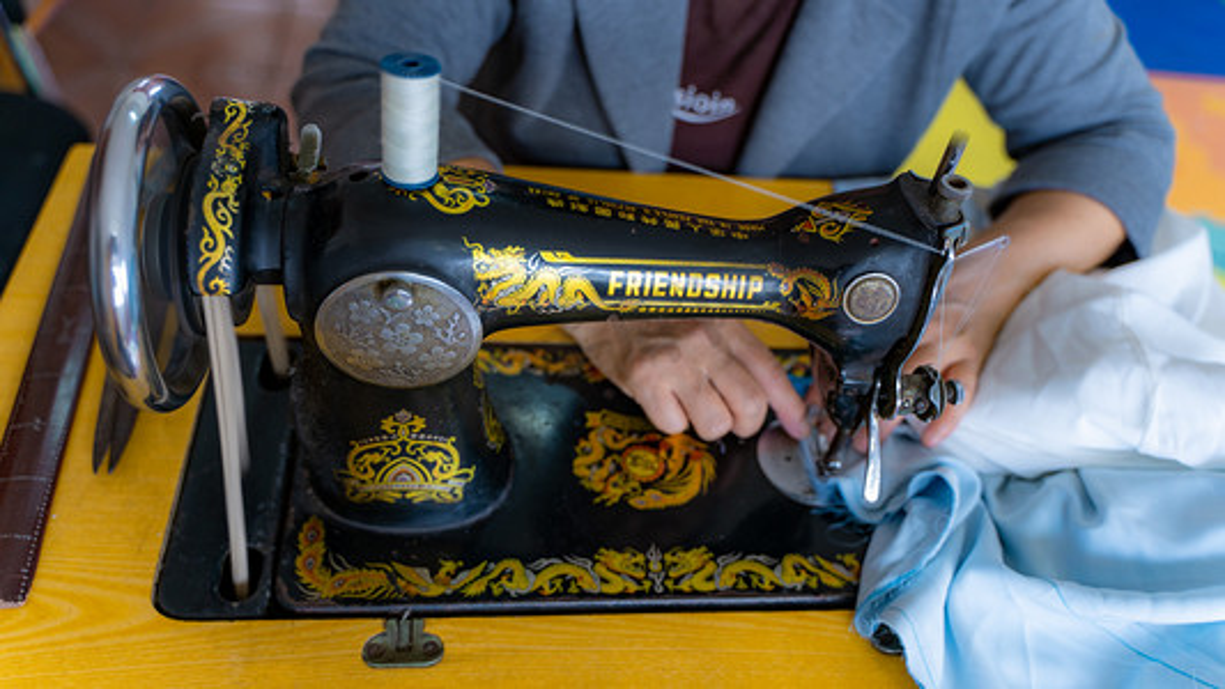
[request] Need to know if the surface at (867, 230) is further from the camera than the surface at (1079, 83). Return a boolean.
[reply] false
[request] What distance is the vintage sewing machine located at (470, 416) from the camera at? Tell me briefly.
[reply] The camera is 795 millimeters from the vintage sewing machine located at (470, 416).
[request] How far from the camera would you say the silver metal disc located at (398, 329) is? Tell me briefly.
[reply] Roughly 709 millimeters from the viewpoint.
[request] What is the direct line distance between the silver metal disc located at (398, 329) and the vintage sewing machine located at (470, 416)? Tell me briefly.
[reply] Approximately 104 millimeters.
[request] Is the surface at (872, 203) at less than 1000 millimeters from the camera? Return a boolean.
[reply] true
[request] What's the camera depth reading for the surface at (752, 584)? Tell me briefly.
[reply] Approximately 805 millimeters.
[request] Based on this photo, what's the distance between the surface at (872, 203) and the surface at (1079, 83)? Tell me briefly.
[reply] Somewhere around 409 millimeters.
